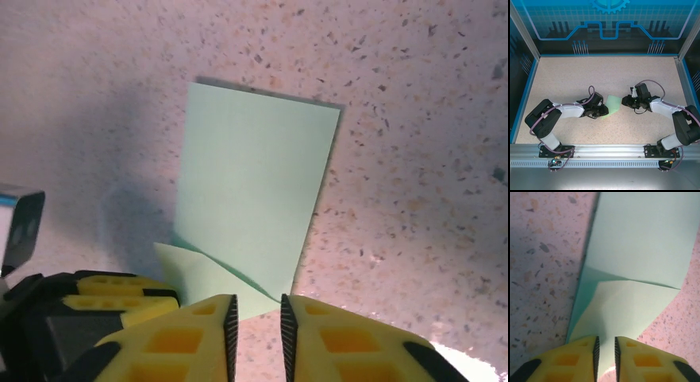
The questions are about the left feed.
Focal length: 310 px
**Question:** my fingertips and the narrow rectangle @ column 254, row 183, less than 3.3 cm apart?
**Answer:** No.

